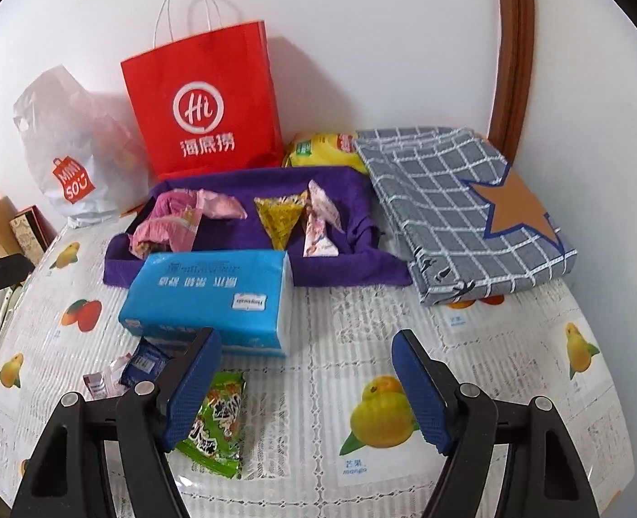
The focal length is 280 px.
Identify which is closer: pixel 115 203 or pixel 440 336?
pixel 440 336

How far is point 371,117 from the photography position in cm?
48.4

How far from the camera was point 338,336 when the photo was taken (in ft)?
0.831

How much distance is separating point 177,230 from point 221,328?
0.140m

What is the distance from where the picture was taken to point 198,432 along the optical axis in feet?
0.512

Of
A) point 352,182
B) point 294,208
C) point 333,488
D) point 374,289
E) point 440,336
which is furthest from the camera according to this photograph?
point 352,182

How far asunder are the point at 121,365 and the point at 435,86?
652 millimetres

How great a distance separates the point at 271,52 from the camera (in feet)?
1.261

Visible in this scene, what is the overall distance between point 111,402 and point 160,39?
0.558 m

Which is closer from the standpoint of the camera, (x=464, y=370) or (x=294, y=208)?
(x=464, y=370)

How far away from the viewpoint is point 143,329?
21.2 centimetres

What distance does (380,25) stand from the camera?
0.352 m

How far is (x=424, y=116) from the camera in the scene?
48.1 centimetres

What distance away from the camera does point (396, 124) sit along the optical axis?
1.628 ft

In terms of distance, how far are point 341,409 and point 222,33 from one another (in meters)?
0.449

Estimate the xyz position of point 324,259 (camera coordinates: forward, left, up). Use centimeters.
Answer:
(27.7, -0.6, 0.0)

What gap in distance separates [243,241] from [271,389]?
19.6 cm

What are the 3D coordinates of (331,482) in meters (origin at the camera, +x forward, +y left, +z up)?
(0.156, -0.012, -0.162)

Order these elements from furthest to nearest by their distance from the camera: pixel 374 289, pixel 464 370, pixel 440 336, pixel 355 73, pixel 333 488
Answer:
pixel 355 73 > pixel 374 289 > pixel 440 336 > pixel 464 370 > pixel 333 488

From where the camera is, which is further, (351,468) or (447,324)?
(447,324)

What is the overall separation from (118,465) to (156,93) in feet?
1.550

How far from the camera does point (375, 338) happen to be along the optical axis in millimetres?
249

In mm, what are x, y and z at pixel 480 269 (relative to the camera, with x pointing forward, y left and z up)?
(263, -173, -11)
